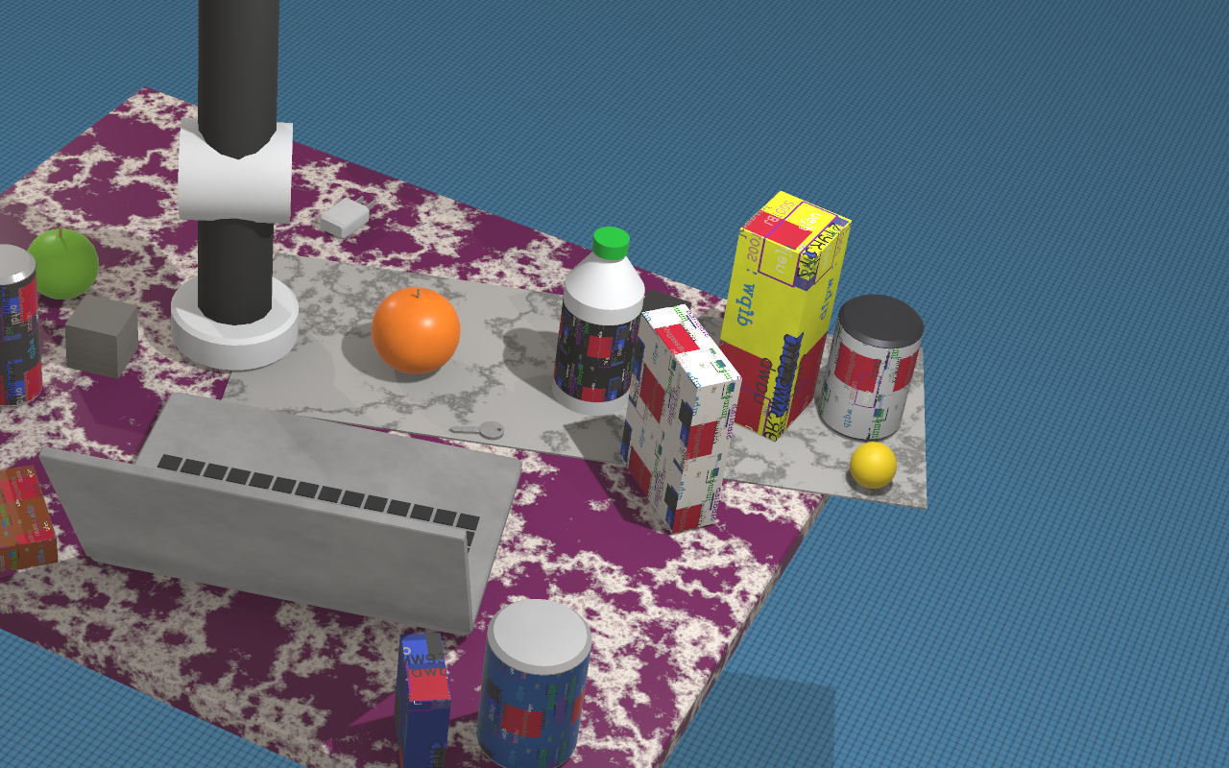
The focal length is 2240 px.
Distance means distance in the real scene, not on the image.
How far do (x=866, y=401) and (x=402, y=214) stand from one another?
506mm

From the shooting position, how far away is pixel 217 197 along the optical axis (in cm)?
182.5

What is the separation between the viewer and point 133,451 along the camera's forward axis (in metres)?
1.835

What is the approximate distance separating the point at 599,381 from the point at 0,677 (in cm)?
114.6

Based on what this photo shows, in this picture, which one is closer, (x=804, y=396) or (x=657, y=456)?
(x=657, y=456)

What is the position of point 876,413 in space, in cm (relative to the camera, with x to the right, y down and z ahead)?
(22.5, 2.5, 192.8)

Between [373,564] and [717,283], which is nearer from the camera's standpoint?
[373,564]

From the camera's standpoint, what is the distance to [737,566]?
5.937 ft

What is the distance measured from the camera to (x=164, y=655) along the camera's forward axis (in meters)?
1.663

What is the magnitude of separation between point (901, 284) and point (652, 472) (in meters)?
1.809

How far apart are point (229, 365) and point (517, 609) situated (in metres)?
0.457

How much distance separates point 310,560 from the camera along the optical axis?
5.360 ft

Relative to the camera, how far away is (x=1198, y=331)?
140.74 inches

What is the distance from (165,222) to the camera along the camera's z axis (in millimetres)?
2089

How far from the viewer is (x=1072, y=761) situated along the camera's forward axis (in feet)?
9.223

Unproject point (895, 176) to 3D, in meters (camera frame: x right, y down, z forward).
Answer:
(0.481, -0.356, 3.833)

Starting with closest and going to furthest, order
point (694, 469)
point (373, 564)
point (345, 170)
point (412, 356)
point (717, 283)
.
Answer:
point (373, 564) < point (694, 469) < point (412, 356) < point (345, 170) < point (717, 283)
